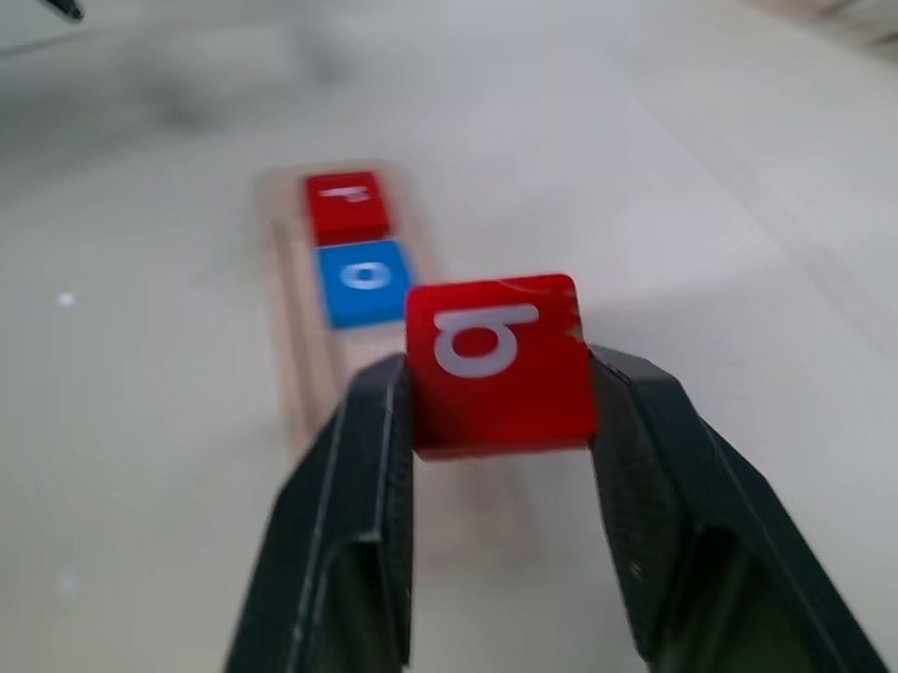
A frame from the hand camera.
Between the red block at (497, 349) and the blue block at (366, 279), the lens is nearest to the red block.
